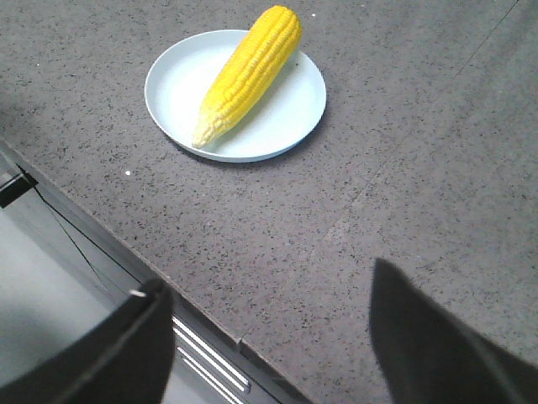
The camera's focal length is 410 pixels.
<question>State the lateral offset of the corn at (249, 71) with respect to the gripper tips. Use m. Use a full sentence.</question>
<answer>Laterally, the corn at (249, 71) lies away from the gripper tips by 0.02 metres left.</answer>
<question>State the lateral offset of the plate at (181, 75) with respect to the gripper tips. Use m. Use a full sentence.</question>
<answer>Laterally, the plate at (181, 75) lies away from the gripper tips by 0.10 metres left.</answer>
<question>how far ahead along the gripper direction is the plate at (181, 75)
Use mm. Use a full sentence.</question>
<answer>Counting only the direction the gripper points, the plate at (181, 75) is ahead of the jaw tips by 370 millimetres.</answer>
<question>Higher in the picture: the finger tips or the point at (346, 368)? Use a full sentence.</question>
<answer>In the picture, the finger tips appear higher than the point at (346, 368).</answer>
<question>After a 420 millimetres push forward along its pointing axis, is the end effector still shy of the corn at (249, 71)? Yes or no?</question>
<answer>no</answer>
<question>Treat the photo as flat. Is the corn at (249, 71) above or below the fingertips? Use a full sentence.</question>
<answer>The corn at (249, 71) appears above the fingertips in the photo.</answer>
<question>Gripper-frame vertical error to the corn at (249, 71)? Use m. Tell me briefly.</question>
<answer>It's 0.04 metres up in the gripper's frame.</answer>
